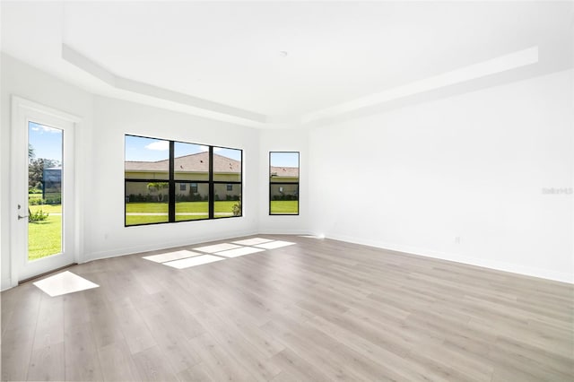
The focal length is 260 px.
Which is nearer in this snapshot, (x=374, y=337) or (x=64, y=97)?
(x=374, y=337)

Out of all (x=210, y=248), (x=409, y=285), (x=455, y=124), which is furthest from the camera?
(x=210, y=248)

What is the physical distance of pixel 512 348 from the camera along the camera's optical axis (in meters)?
2.07

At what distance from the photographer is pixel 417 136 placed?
16.5 ft

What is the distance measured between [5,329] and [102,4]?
3206 millimetres

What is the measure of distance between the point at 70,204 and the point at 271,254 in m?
3.49

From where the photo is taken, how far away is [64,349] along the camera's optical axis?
2.02 metres

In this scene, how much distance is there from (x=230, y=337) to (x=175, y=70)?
12.7ft

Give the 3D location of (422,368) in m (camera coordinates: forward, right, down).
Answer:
(1.81, 0.96, 1.26)

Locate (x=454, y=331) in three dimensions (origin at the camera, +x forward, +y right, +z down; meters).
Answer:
(2.30, 1.51, 1.27)

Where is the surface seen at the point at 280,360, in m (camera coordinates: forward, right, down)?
(1.89, -0.05, 1.26)

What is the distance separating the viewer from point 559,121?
3.63 meters

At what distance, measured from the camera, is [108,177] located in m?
4.68

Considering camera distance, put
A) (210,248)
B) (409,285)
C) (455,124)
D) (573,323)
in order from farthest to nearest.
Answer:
1. (210,248)
2. (455,124)
3. (409,285)
4. (573,323)

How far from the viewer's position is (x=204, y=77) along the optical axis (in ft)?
14.0

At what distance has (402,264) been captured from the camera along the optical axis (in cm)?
432

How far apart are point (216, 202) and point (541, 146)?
6.18 meters

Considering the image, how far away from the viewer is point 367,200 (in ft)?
19.1

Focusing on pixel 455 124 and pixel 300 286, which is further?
pixel 455 124

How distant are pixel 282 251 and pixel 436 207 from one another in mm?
3062

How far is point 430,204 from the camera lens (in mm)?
4840

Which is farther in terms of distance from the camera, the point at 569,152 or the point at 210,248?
the point at 210,248

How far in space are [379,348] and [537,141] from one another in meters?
3.98
